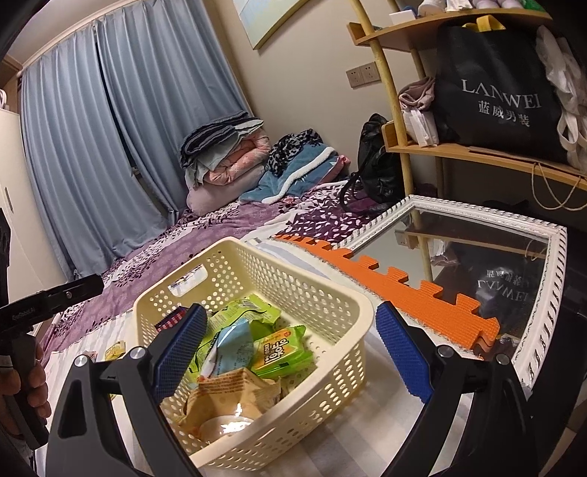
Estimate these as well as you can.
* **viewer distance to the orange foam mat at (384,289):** 11.3 inches.
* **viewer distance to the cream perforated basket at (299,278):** 8.5 inches.
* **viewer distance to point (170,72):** 48.7 inches.
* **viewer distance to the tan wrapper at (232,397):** 5.4 inches.
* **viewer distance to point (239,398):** 5.4 inches.
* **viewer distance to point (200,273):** 13.9 inches.
